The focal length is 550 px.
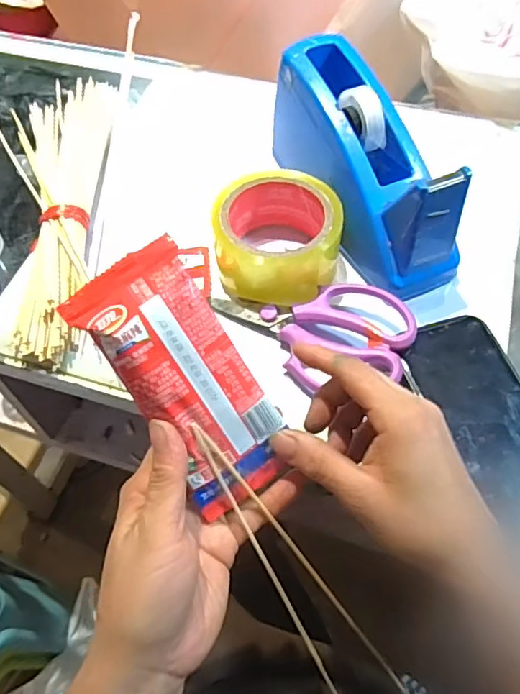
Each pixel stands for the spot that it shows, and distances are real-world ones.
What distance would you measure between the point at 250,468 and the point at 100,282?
123 mm

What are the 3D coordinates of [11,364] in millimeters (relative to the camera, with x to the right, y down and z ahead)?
(-190, 13, 419)

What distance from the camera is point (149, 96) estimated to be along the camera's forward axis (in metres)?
0.603

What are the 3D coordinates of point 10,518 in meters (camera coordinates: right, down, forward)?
(-0.505, 0.348, 1.109)

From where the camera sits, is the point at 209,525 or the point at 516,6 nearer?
the point at 209,525

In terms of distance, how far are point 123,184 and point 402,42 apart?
0.765 meters

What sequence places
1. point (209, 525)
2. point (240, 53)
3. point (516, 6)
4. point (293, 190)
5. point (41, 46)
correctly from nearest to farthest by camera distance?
1. point (209, 525)
2. point (293, 190)
3. point (41, 46)
4. point (516, 6)
5. point (240, 53)

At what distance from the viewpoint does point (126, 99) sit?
589 millimetres

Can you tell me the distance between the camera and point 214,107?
1.914 feet

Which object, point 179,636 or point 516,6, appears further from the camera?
point 516,6

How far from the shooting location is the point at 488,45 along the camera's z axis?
722 mm

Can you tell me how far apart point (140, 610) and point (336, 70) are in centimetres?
42.2

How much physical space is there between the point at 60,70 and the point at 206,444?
535 mm

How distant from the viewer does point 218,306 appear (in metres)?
0.436

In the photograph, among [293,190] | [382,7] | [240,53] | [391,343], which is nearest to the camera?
[391,343]

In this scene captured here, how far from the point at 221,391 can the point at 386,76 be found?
3.277ft

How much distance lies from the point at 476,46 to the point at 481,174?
11.90 inches

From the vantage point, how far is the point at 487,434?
0.364 meters

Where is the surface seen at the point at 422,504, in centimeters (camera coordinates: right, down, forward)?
(7.8, 7.5, 26.2)

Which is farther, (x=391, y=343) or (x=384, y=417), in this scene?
(x=391, y=343)

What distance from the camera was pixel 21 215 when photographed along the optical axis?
1.621ft

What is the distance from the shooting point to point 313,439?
28.5 cm

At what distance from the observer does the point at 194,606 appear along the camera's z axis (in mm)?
262
